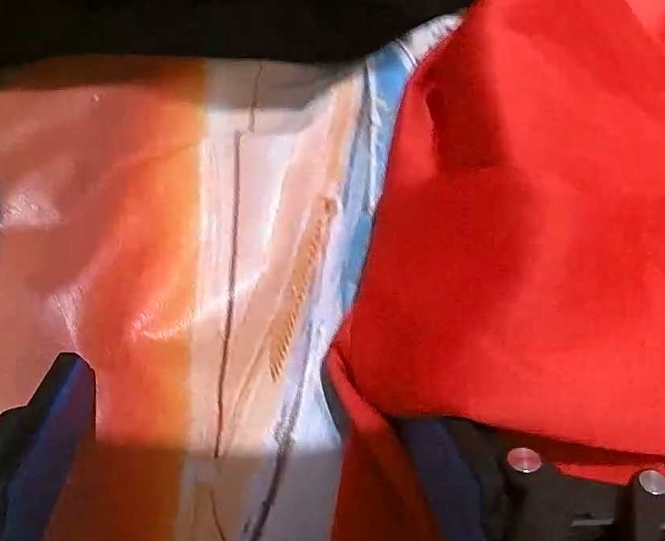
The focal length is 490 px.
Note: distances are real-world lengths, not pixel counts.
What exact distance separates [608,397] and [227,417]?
95mm

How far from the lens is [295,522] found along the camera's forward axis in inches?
4.78

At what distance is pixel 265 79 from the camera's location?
174 millimetres

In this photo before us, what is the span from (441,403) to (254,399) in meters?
0.055

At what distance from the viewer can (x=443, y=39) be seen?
15.8 centimetres

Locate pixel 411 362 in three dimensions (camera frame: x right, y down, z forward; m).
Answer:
(0.018, 0.020, 0.107)

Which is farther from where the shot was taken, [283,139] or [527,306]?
[283,139]

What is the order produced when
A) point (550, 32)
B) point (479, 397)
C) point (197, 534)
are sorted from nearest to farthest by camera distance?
1. point (479, 397)
2. point (197, 534)
3. point (550, 32)

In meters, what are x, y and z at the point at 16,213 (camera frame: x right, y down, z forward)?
(-0.090, -0.016, 0.118)

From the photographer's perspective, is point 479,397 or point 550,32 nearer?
point 479,397

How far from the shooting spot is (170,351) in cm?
12.4

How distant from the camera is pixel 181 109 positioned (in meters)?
0.155

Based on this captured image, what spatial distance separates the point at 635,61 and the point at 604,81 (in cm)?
2.5

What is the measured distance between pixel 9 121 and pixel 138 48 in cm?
5.6

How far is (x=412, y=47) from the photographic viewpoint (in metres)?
0.166

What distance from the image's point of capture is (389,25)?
0.165 meters

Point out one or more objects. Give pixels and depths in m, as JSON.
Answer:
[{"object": "printed bedspread", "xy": [159, 215], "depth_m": 0.135}]

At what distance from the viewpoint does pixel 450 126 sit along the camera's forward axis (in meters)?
0.137
